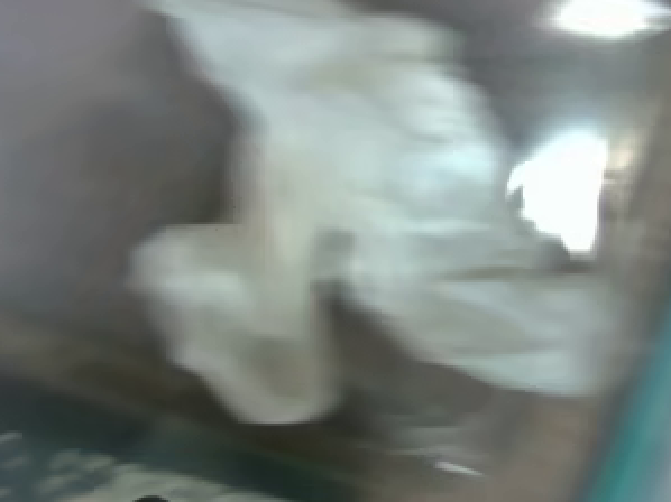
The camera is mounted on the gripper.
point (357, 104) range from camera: 0.225 m
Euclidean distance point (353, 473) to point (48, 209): 0.131 m
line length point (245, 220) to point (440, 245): 0.061 m
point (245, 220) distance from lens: 0.234 m
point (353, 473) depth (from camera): 0.247 m
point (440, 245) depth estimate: 0.229 m
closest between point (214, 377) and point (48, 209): Point (214, 377)
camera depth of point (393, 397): 0.242 m
